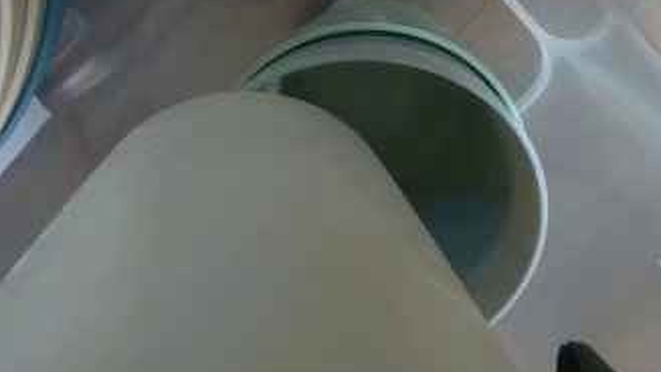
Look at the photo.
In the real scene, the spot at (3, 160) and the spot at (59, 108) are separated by 32 mm, point to point.
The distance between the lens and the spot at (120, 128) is 259 mm.
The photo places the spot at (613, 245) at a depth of 266 mm.
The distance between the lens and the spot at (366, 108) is 243 mm.
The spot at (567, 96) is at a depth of 238 mm.
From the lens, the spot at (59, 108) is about 257 mm away.
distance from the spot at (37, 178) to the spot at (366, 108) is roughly 128 mm
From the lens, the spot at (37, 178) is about 271 mm away.
